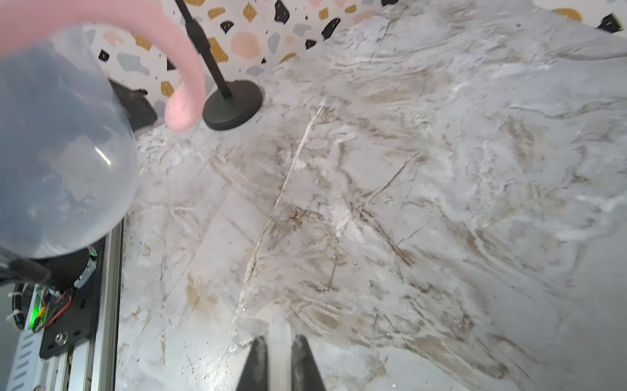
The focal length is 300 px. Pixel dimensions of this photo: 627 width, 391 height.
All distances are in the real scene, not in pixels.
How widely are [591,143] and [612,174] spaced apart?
3.9 cm

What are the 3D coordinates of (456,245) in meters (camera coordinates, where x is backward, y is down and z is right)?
(-0.308, 0.045, 0.137)

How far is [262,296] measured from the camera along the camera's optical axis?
32.1 cm

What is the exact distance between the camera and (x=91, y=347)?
330mm

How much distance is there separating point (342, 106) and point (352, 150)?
87mm

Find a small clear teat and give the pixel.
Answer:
[278, 379]

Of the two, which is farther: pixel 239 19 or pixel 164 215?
pixel 239 19

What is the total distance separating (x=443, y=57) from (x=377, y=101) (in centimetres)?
12.4

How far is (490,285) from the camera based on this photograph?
283 mm

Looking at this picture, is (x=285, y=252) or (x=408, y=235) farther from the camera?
(x=285, y=252)

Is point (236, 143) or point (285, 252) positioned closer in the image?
point (285, 252)

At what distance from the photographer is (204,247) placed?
0.373 metres

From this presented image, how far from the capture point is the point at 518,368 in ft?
0.817

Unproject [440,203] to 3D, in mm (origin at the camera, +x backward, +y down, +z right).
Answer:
(-335, 7, 134)

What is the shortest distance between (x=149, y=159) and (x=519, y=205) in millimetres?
537

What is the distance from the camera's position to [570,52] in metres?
0.414

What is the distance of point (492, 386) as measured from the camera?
0.246 m

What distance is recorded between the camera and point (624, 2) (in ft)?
1.351
